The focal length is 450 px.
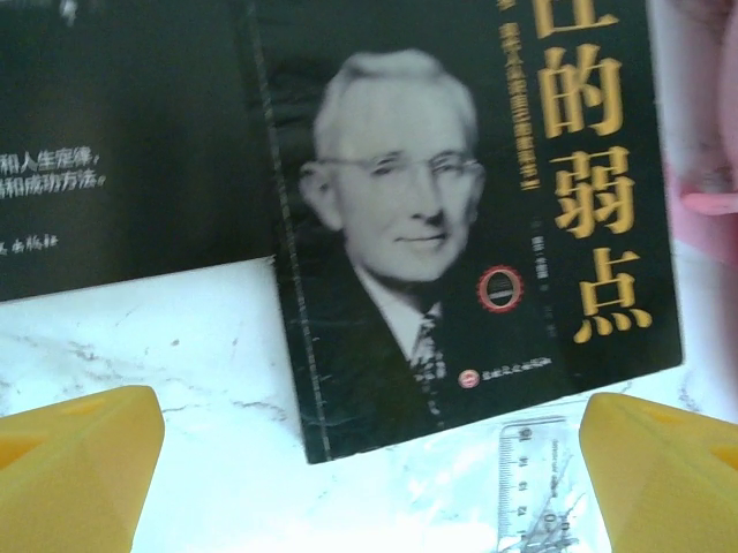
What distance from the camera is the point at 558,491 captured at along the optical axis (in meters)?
0.182

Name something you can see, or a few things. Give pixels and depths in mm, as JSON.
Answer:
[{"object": "portrait cover", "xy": [439, 230], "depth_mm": 149}]

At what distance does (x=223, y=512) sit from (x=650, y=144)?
19.9 centimetres

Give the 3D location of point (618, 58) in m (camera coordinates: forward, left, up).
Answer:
(0.160, -0.091, 0.078)

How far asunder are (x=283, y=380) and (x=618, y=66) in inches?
6.41

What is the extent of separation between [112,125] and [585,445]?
0.142 meters

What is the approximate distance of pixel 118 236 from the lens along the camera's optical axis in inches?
4.86

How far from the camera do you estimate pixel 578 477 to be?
0.184 m

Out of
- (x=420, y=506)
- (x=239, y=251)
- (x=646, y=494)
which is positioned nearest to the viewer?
(x=646, y=494)

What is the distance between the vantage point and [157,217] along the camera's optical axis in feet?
0.413

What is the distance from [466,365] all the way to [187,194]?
104mm

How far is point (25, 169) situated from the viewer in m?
0.118

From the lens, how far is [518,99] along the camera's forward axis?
0.502 feet

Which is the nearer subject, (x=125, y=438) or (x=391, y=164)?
(x=125, y=438)

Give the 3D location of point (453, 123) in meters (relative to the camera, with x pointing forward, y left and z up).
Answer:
(0.148, -0.029, 0.050)

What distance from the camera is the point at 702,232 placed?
0.642 feet

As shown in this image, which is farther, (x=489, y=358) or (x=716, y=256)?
(x=716, y=256)

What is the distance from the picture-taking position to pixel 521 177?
155 mm
